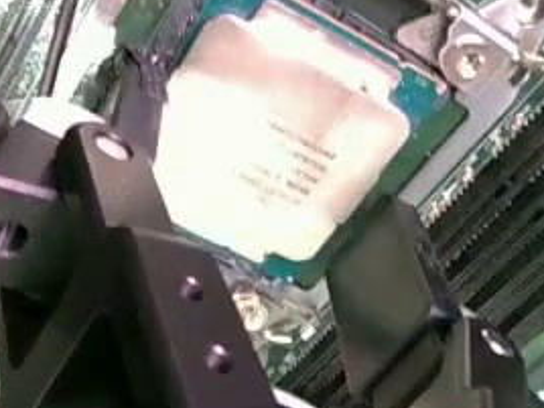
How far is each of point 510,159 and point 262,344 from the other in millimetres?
68

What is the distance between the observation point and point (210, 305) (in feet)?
0.281

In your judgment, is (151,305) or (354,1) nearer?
(151,305)

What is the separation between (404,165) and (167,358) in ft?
0.322

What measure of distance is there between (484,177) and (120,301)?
4.04 inches

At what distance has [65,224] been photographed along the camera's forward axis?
10.6cm

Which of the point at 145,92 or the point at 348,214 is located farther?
the point at 348,214

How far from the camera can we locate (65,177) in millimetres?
109

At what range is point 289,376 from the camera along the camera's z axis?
19.4 cm

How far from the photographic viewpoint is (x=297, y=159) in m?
0.154

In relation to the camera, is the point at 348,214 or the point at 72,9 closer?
the point at 72,9

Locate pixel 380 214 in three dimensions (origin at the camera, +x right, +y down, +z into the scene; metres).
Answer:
(0.020, 0.002, 0.153)

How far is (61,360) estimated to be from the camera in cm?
9.2

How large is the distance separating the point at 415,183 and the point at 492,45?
3.3cm

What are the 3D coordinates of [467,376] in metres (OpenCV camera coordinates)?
(0.026, 0.024, 0.112)

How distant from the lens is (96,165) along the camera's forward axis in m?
0.105

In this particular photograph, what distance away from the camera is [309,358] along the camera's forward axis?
19.1 centimetres
